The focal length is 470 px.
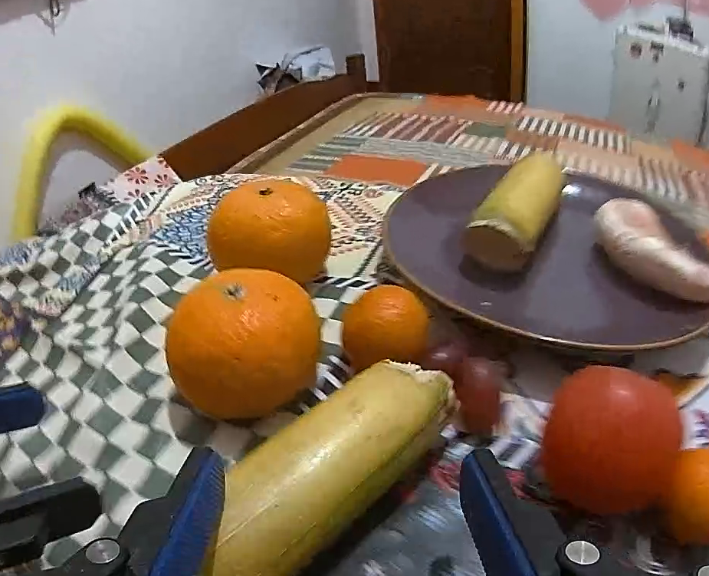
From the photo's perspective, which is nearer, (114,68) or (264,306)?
(264,306)

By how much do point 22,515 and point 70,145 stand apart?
1.372m

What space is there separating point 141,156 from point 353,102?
0.690 m

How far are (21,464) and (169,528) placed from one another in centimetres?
14.5

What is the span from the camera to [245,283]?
0.585ft

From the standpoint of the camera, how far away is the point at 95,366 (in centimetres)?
21.4

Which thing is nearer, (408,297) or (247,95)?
(408,297)

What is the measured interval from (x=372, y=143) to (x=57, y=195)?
894 mm

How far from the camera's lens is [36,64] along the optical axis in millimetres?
976

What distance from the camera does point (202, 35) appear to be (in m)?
1.530

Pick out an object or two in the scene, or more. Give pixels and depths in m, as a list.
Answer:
- red tomato (614, 436): 0.113 m
- pale tuber (661, 258): 0.196 m
- dark plate (582, 311): 0.208 m

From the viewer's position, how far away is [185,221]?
345mm

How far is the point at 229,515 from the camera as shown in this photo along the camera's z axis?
4.31 inches

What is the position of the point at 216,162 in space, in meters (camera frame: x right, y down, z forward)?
(-0.268, -0.253, 0.890)

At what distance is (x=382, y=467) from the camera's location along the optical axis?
0.430 feet

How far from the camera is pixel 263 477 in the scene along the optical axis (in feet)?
0.391

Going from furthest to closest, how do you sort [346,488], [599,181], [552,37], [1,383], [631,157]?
[552,37]
[631,157]
[599,181]
[1,383]
[346,488]

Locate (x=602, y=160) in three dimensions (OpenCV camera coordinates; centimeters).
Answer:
(52.2, -28.2, 88.6)
